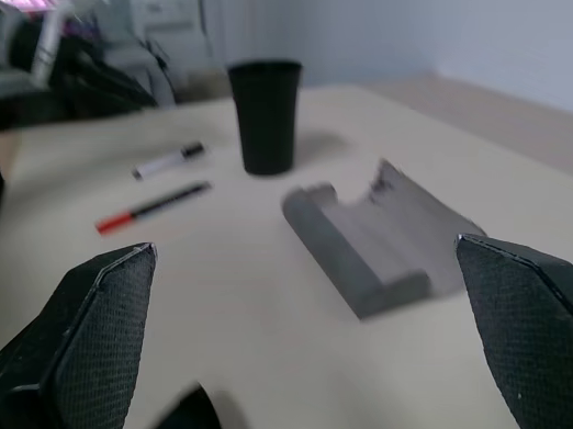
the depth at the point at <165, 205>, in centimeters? 44.5 cm
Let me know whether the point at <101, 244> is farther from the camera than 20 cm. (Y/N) Y
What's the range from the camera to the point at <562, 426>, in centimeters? 6.6 cm
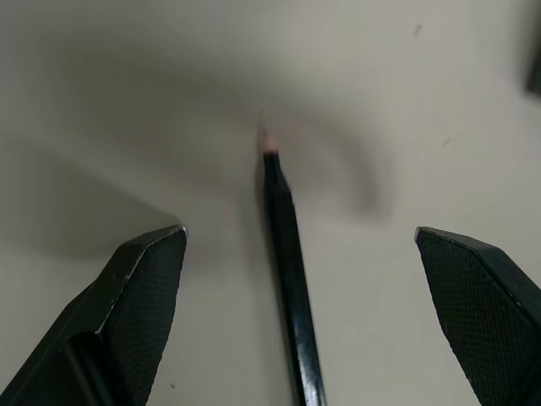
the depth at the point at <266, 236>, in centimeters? 11.0 cm
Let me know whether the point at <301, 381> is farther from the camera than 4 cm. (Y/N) Y
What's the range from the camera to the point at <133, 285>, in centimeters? 6.6 cm
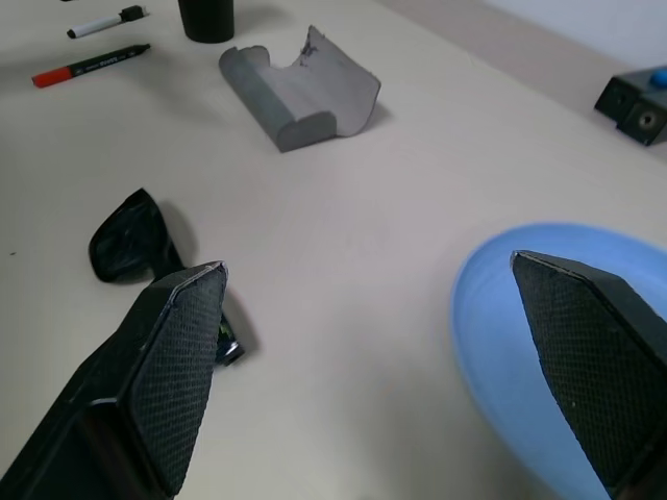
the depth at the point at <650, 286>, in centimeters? 27.0 cm
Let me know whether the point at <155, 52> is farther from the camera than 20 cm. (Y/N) Y
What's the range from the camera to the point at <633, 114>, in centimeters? 41.7 cm
